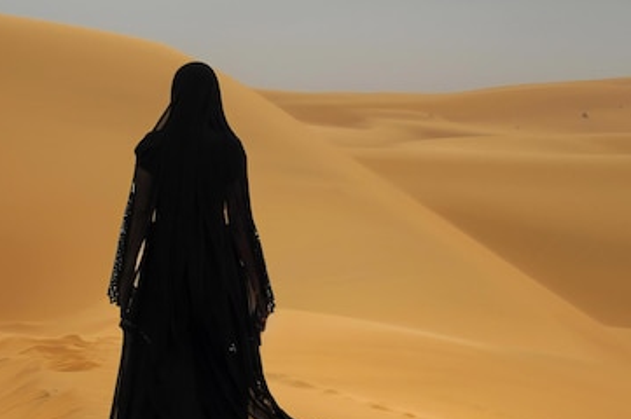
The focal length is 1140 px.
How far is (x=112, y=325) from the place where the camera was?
37.5 feet

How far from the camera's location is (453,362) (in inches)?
438

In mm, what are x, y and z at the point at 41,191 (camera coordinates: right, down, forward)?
(-4286, -293, 17566)

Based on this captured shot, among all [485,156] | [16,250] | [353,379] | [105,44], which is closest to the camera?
[353,379]

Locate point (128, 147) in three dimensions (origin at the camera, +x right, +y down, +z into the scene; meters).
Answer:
(-3.29, -1.10, 19.93)

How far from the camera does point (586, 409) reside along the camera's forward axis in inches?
416

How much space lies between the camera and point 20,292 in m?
14.8

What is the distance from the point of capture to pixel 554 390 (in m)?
11.0

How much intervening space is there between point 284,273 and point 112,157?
4855 mm

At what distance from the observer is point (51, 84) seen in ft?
72.6

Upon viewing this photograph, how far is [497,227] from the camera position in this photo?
91.3ft

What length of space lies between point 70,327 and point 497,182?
22.2 metres

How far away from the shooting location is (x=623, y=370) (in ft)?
44.1

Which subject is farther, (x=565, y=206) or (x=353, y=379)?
(x=565, y=206)

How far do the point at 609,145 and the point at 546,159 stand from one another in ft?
54.8

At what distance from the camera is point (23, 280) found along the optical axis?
49.6 ft

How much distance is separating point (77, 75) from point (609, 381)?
46.7 ft

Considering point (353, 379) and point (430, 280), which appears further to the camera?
point (430, 280)

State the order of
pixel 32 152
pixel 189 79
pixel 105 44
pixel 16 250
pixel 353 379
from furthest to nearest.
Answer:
pixel 105 44
pixel 32 152
pixel 16 250
pixel 353 379
pixel 189 79

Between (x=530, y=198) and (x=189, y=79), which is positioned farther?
(x=530, y=198)

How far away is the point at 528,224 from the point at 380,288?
1284cm

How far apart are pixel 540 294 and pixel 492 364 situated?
7.84 meters

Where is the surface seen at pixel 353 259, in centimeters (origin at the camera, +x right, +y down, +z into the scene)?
(57, 74, 1695)
